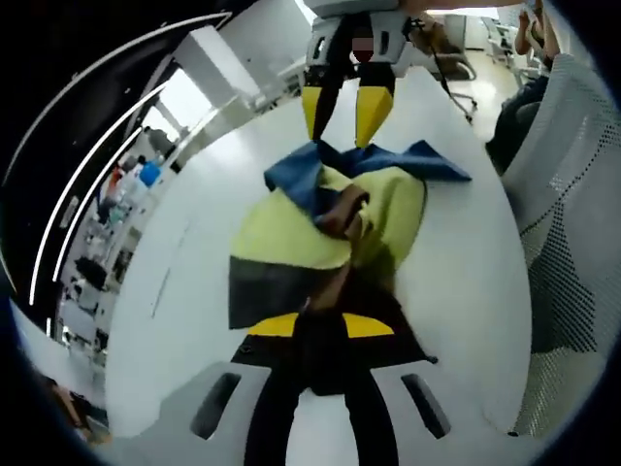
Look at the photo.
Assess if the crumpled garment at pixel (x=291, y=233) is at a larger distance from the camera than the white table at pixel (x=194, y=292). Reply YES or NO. NO
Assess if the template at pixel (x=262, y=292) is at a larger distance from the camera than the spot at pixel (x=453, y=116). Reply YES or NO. NO
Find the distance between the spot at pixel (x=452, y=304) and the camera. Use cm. 12.4 cm
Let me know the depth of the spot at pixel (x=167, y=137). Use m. 3.251 m
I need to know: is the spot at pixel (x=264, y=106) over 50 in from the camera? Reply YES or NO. YES
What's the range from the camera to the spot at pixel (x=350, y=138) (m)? 0.303 m
